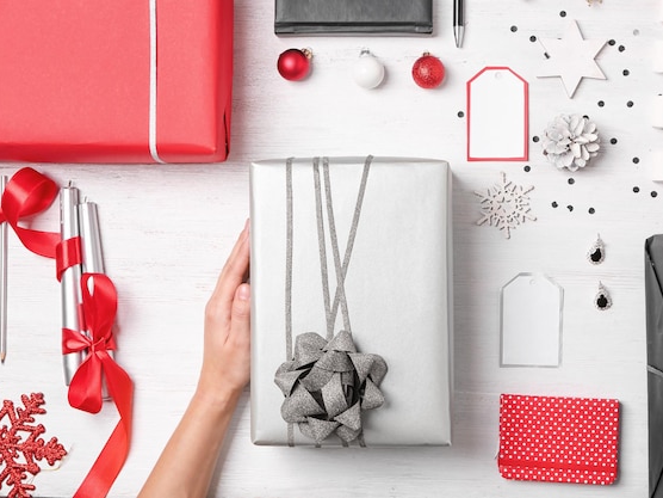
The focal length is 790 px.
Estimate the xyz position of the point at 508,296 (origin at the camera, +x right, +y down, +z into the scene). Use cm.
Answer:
(25, 7, 110)

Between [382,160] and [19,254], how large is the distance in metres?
0.56

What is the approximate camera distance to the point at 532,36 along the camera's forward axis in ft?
3.60

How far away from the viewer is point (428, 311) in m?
0.98

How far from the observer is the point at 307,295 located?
985mm

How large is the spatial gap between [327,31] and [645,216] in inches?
20.2

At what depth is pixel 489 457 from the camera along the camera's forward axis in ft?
3.64

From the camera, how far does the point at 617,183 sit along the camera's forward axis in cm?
109

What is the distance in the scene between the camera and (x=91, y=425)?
1.15m

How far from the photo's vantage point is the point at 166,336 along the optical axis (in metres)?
1.15

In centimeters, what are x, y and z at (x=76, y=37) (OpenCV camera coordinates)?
(-33, -28, 104)

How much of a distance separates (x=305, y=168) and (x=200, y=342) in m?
0.32

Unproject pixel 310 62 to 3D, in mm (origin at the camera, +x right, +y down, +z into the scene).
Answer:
(-30, -265, 1118)

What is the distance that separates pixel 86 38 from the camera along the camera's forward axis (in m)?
1.04

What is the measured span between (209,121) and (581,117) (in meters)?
0.50

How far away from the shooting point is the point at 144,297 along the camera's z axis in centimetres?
115

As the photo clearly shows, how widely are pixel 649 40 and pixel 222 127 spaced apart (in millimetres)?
605

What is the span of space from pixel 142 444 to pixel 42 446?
0.15 metres
